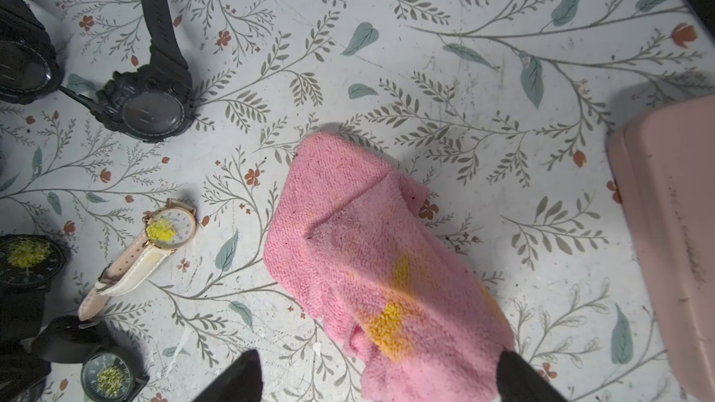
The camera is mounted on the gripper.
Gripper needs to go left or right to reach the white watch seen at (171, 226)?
Going by the photo, left.
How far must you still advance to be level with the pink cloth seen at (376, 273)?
Around 2.2 in to go.
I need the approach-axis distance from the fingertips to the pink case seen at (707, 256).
2.5 in more.
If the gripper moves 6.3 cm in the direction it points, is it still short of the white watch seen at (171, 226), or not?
Yes
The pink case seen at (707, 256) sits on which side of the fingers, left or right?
Confirmed: right.
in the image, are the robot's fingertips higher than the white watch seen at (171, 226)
No.
